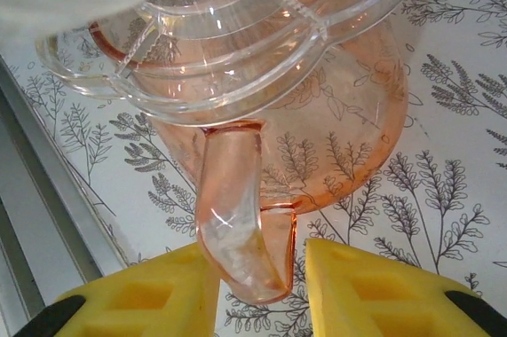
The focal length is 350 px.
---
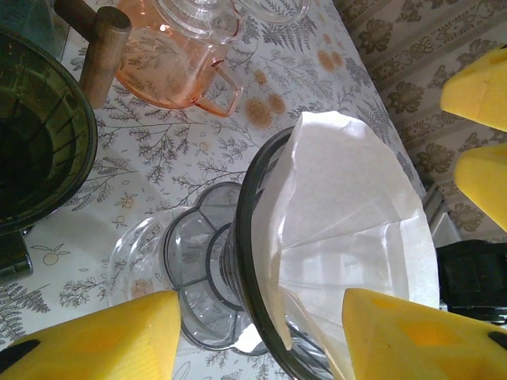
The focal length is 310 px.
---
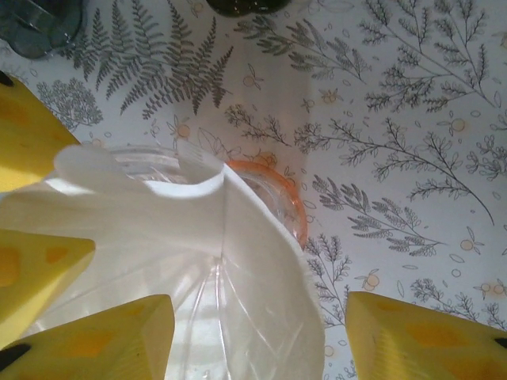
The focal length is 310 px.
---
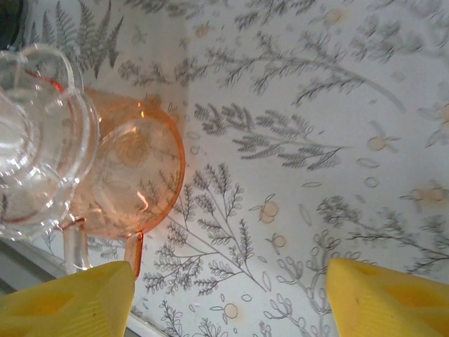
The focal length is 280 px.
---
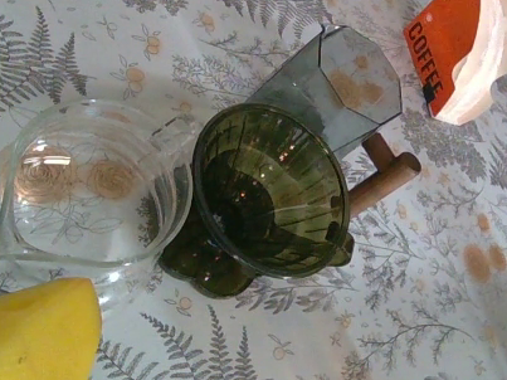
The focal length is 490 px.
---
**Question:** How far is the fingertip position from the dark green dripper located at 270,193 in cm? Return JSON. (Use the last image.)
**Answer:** {"result_cm": 23.9}

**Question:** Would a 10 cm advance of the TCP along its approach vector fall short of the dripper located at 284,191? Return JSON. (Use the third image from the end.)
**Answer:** {"result": true}

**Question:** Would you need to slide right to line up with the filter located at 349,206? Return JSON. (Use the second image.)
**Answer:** {"result": true}

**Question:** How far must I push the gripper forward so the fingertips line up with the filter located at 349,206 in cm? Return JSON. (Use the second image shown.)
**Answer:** {"result_cm": 6.5}

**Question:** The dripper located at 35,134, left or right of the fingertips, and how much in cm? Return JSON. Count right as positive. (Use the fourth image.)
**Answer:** {"right_cm": -8.8}

